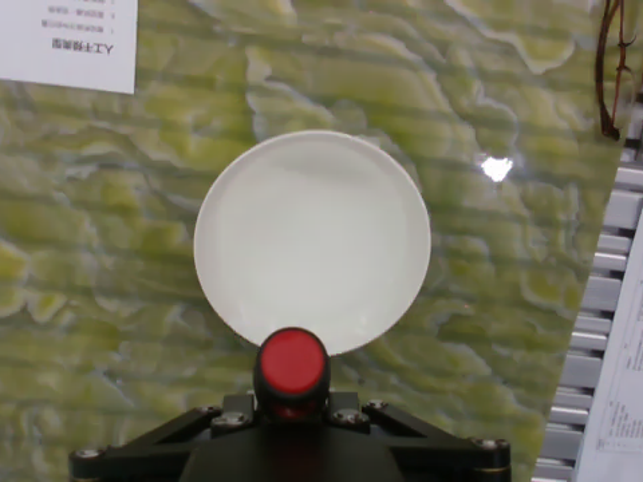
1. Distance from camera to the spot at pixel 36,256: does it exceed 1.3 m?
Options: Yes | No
No
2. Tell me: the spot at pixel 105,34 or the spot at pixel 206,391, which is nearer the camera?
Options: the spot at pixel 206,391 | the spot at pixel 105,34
the spot at pixel 105,34
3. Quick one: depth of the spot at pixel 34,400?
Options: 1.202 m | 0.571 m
0.571 m
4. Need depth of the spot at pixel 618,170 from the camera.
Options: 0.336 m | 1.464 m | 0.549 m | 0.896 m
0.549 m
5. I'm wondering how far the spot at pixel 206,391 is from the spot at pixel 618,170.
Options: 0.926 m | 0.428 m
0.428 m
